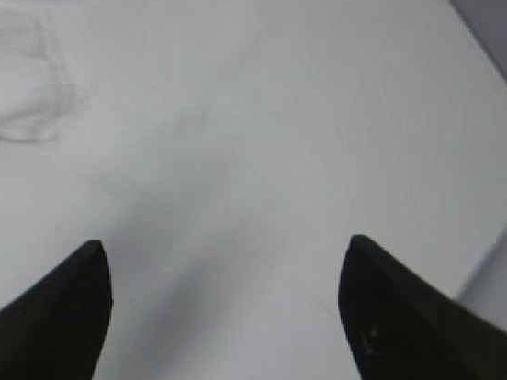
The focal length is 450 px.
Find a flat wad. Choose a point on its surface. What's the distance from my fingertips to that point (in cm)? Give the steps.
Where the fingertips would meet: pixel (229, 277), depth ≈ 12.1 cm
Flat wad: pixel (2, 75), depth ≈ 28.6 cm
Forward = object depth - fingertip depth = 28.6 - 12.1 = 16.5 cm
Right of the fingertips ≈ -14.4 cm
Down from the fingertips ≈ -9.3 cm
Distance = √(forward² + right² + down²) = √(16.5² + (-14.4)² + (-9.3)²) = 23.8 cm
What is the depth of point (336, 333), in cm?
43.6
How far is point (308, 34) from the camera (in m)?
0.364
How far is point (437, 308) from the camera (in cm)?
8.4
